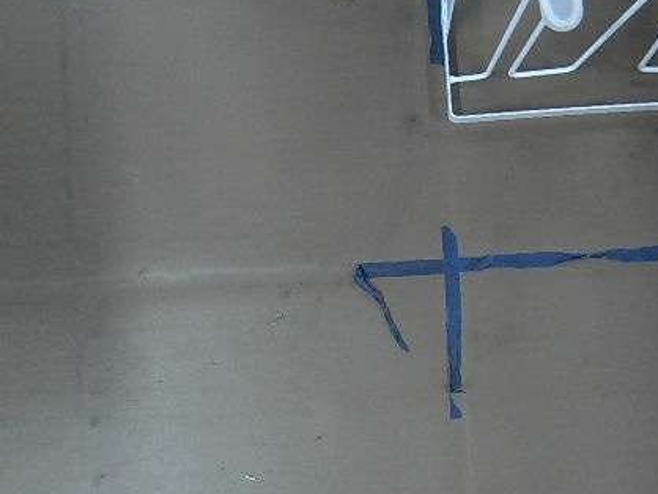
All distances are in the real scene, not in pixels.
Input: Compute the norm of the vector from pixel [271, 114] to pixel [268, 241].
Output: 3.4 in
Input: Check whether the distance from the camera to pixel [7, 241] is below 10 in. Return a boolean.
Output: false
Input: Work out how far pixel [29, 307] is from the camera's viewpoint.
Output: 19.9 in
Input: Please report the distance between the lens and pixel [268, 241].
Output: 19.5 in
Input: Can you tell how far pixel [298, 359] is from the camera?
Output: 19.2 in
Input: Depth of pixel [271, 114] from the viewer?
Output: 19.7 in
